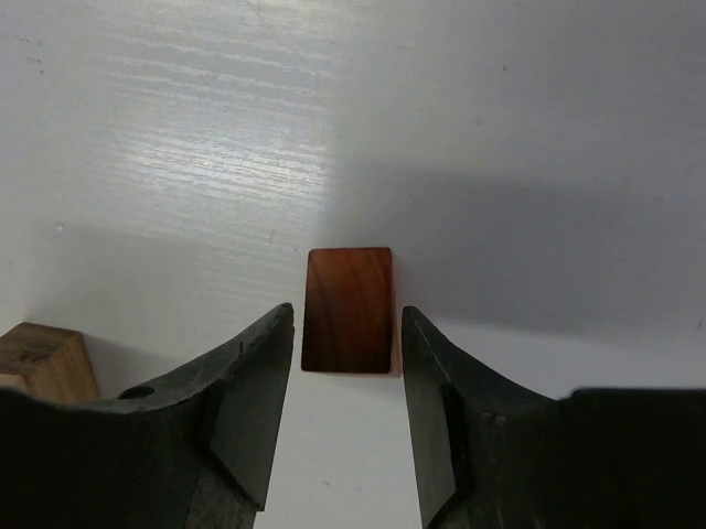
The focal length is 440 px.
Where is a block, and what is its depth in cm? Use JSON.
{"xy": [349, 309], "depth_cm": 13.8}
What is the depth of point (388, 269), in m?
0.140
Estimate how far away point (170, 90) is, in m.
0.132
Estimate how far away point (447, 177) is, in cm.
13.3
